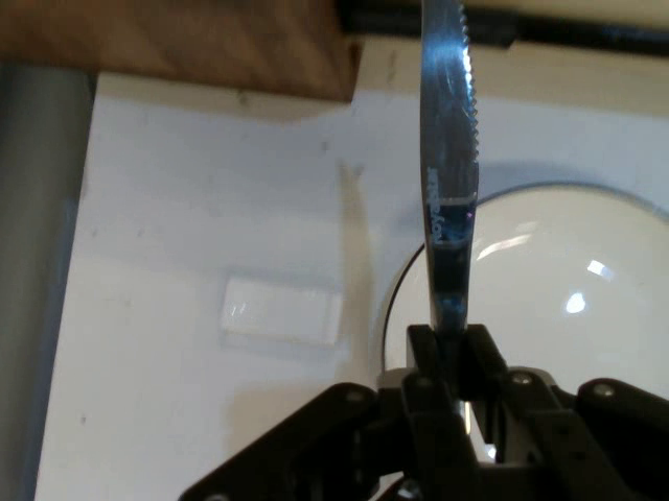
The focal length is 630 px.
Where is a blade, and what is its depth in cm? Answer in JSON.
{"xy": [450, 167], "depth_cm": 15.1}
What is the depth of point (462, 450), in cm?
10.4
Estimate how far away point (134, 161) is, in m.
0.42
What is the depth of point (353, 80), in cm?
38.7
